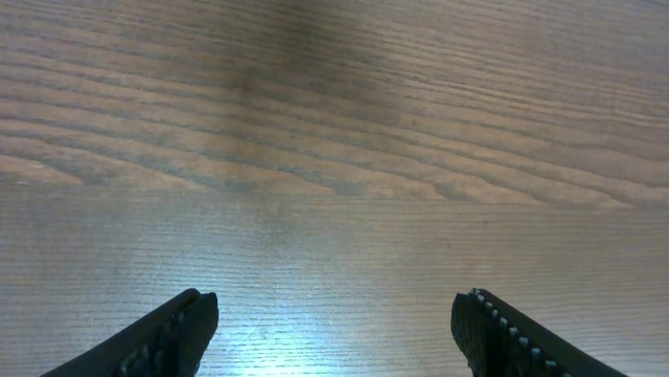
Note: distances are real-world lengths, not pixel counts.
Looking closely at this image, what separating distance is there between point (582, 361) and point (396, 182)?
0.20 m

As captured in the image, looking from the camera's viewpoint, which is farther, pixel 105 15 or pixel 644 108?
pixel 644 108

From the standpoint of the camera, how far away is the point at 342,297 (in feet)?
0.81

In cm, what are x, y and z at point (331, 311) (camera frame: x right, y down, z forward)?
(-0.4, 8.9, 24.6)

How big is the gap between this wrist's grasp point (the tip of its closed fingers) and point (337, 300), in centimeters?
15.9

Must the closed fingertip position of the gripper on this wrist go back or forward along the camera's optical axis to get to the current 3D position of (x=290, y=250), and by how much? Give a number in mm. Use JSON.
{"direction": "forward", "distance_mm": 144}

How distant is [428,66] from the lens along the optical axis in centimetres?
26.6

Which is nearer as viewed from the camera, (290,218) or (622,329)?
(290,218)

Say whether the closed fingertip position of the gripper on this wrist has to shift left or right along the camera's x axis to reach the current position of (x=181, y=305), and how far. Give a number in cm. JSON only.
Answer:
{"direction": "left", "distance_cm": 3.7}

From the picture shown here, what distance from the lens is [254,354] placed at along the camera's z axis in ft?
0.76

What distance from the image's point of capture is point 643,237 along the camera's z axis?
0.32m

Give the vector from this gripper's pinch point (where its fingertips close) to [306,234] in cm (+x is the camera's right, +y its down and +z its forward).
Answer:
(-2.0, -0.2, 14.7)

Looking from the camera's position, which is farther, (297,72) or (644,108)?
(644,108)

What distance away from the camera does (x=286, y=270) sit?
9.39 inches

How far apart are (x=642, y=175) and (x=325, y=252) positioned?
31.1 cm

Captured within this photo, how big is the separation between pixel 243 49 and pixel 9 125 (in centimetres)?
14.6

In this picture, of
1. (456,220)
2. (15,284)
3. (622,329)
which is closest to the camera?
(15,284)

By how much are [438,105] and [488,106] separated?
0.151 feet

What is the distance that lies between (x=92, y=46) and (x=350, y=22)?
172 millimetres

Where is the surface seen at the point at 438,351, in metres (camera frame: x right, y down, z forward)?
(0.080, 0.128, 0.266)

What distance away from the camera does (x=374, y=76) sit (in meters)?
0.26

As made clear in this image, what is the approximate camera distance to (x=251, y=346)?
233mm

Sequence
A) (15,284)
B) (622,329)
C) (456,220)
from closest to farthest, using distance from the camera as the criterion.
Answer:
(15,284) → (456,220) → (622,329)

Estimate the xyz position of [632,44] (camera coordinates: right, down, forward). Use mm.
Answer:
(278, -135, 316)

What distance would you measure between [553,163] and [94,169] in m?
0.35

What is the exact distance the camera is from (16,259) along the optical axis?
201 mm

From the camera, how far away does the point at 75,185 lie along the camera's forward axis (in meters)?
0.21
